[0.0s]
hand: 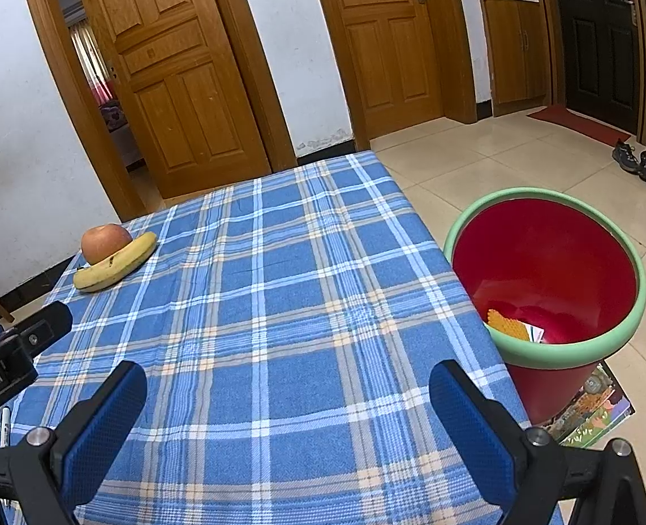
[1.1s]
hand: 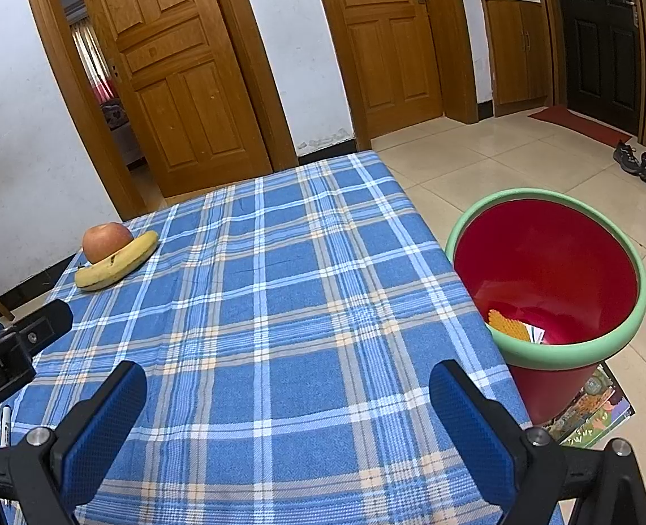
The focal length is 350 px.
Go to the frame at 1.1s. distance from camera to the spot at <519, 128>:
1.92 metres
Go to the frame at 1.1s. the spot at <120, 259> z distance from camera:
0.39 metres
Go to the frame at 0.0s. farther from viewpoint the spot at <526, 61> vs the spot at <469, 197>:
The spot at <526, 61>
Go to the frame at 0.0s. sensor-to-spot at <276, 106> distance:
1.58 metres
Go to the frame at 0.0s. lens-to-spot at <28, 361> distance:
0.09 metres
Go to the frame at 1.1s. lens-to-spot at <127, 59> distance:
1.52 metres
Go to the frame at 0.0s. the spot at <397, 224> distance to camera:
0.37 metres
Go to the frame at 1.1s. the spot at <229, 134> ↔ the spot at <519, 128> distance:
1.85 metres
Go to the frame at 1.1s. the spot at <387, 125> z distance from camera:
2.12 metres
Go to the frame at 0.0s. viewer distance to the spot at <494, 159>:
1.63 metres
